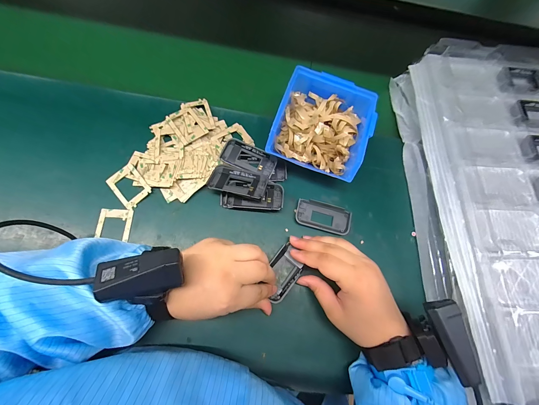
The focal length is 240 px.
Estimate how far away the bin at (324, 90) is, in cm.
33.6
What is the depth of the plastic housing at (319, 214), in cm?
33.6
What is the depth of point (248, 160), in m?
0.332
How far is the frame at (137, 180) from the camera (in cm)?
32.0
